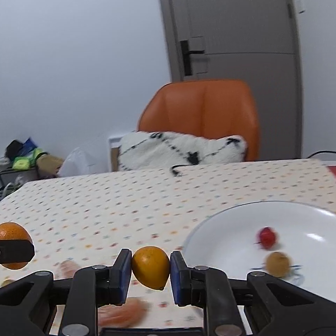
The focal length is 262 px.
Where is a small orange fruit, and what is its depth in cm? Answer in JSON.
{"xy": [151, 266], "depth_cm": 12.5}
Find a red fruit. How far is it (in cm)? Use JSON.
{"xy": [268, 236], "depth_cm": 27.0}
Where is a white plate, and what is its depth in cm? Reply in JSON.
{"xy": [320, 218], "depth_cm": 26.4}
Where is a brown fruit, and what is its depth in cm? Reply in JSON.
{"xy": [278, 263], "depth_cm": 22.5}
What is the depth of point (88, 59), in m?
1.576
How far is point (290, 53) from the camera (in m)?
1.356
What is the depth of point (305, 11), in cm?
107.1
